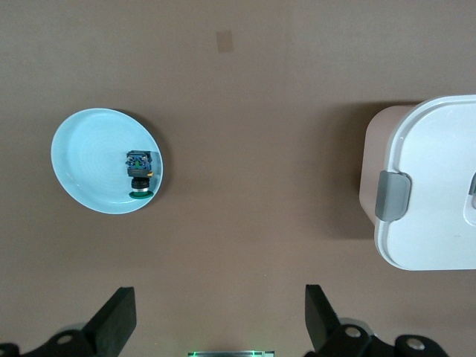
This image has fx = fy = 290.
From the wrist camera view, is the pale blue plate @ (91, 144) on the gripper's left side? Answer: Yes.
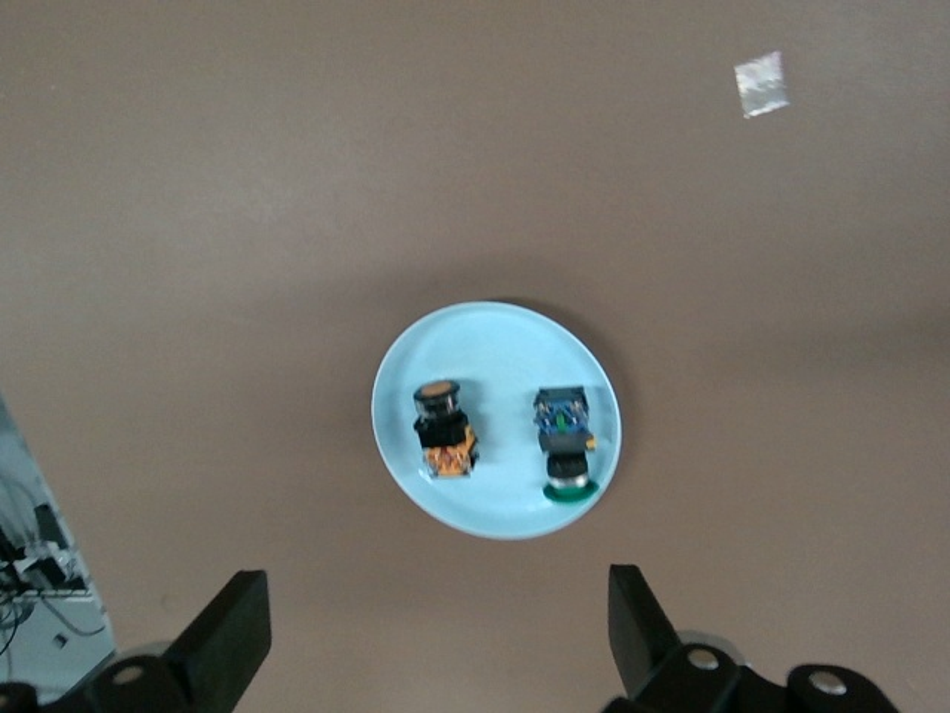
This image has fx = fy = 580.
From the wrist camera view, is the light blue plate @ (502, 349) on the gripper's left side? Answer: No.
